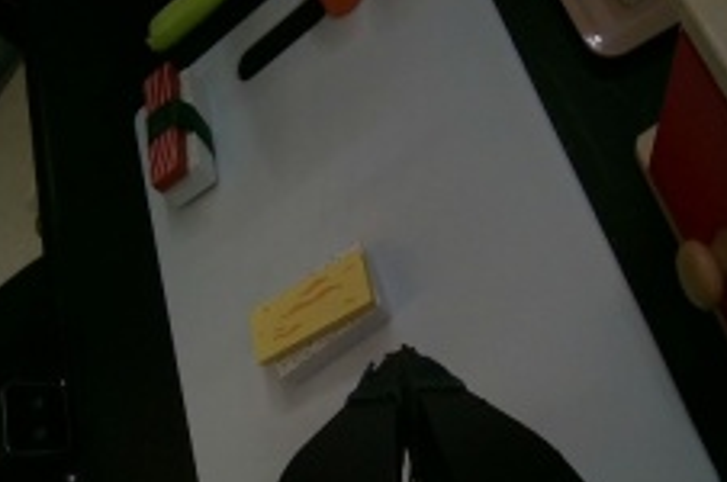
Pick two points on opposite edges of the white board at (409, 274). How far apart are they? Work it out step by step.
Physical span ~ 26.5 cm
Opposite edges: (181, 380), (581, 195)
Span in the image = sqrt((581 - 181)**2 + (380 - 195)**2) = 441 px
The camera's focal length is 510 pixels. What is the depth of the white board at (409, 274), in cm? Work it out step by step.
Depth = focal length * physical span / span in the image = 510 * 26.5 / 441 = 30.6 cm
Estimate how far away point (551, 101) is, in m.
0.29
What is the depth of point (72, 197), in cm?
42.5
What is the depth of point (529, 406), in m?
0.26
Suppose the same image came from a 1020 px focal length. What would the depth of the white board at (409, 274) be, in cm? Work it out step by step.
Depth = focal length * physical span / span in the image = 1020 * 26.5 / 441 = 61.3 cm
